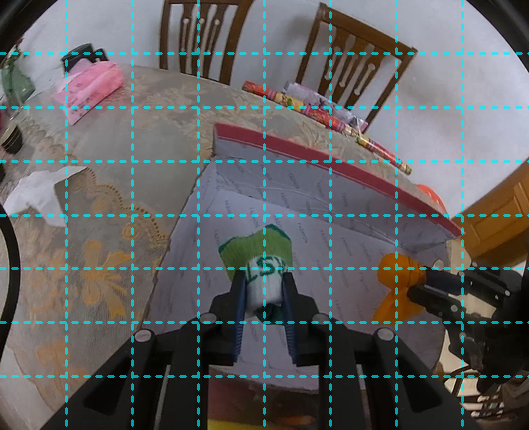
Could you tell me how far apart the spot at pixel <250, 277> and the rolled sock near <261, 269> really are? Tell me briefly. I'd say 7 millimeters.
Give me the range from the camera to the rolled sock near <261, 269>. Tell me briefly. I'd say 115 millimeters.
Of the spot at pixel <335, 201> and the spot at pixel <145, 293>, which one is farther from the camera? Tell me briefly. The spot at pixel <335, 201> sits farther back.
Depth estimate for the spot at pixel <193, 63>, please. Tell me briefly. Somewhere near 705 millimeters.
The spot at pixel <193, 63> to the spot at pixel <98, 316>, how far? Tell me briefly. The distance is about 946 millimeters.
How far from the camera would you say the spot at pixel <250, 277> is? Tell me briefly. Estimated at 113 millimeters.
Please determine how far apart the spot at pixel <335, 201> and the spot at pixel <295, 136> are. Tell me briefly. The distance is about 139 millimeters.
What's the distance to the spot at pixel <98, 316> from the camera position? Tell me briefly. That's 143 millimeters.
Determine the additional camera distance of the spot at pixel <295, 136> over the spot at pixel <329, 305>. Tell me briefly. I'd say 106 millimeters.
